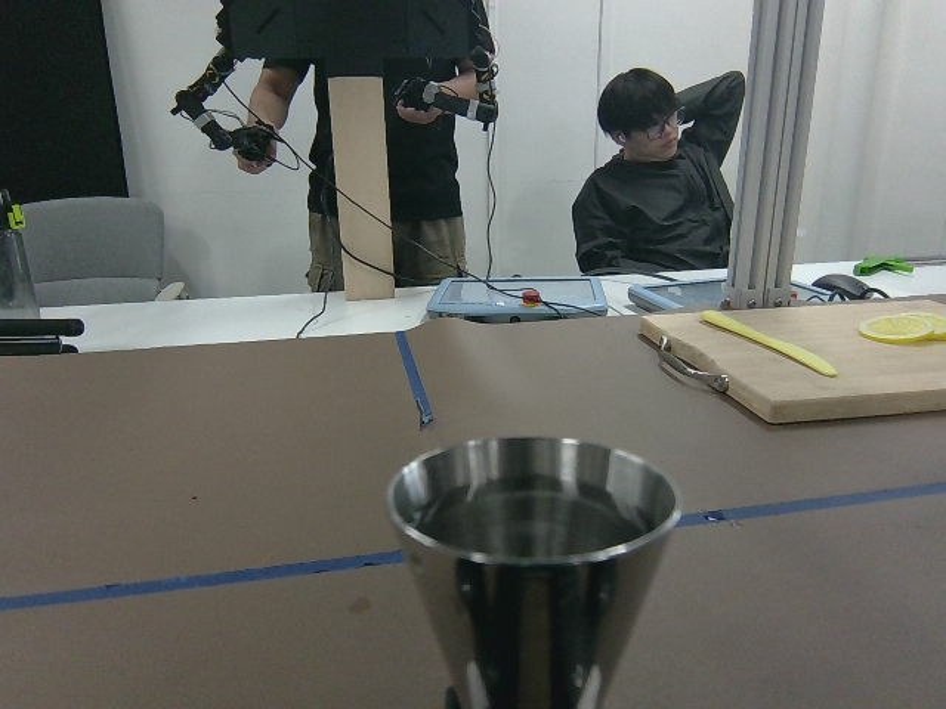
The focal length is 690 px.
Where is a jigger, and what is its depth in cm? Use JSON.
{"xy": [523, 572], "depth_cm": 15.6}
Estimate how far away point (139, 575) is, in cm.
32.8
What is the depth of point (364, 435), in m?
0.476
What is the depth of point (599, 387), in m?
0.552
